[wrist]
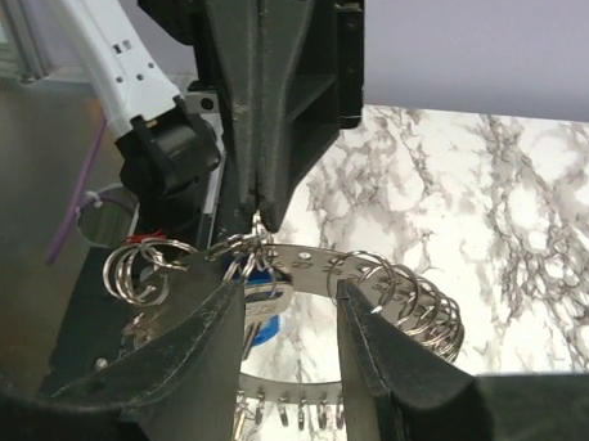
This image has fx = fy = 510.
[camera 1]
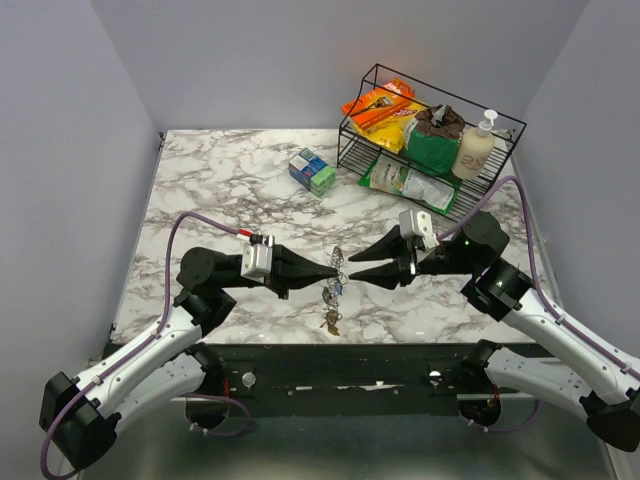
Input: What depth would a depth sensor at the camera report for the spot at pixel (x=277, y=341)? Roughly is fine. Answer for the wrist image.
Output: 49 cm.
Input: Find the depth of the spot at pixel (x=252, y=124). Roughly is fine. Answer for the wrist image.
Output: 16 cm.
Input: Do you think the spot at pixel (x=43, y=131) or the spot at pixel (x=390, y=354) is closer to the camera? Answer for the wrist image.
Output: The spot at pixel (x=390, y=354).
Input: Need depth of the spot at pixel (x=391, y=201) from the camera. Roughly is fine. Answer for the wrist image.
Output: 63 cm.
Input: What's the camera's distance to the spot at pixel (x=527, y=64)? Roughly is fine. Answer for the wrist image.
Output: 74 cm.
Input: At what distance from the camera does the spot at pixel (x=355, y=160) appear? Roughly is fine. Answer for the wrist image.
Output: 67 cm.
